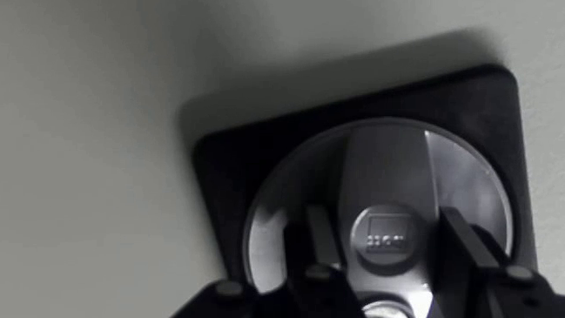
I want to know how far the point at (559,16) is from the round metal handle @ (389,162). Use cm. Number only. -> 5.3
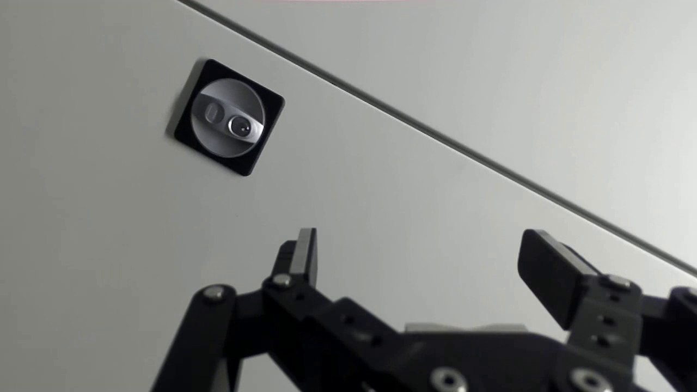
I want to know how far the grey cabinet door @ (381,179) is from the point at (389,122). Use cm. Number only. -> 5.0
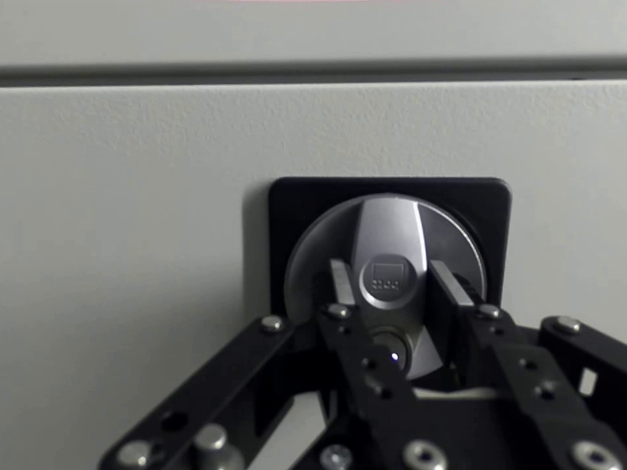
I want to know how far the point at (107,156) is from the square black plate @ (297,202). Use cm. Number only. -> 7.0
